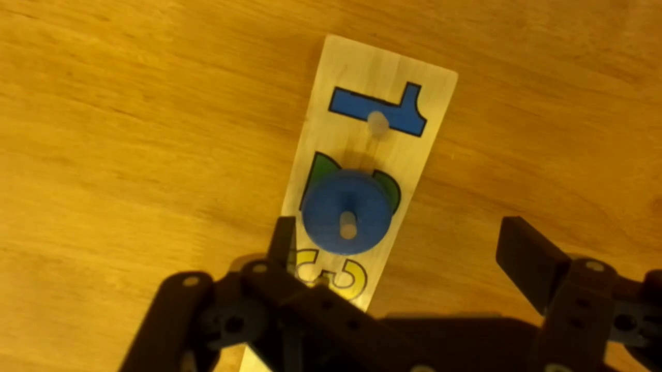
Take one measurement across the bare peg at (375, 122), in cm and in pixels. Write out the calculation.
Real span: about 1.1 cm
Edge pixels: (369, 113), (384, 134)
Span in pixels = sqrt((384 - 369)^2 + (134 - 113)^2) = 26 px
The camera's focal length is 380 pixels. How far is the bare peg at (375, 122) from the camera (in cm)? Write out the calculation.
Depth = focal length * real span / span in pixels = 380 * 1.1 / 26 = 16.1 cm
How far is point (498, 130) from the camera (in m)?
0.17
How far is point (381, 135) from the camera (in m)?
0.16
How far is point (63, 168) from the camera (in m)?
0.17
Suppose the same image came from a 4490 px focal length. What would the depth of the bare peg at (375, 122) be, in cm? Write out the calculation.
Depth = focal length * real span / span in pixels = 4490 * 1.1 / 26 = 190.0 cm
